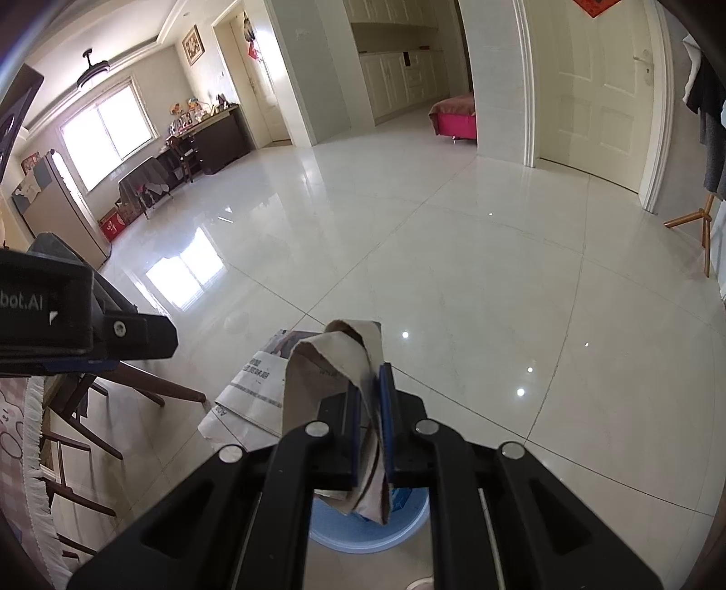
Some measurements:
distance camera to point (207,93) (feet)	9
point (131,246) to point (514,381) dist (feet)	11
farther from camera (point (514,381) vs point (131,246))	point (131,246)
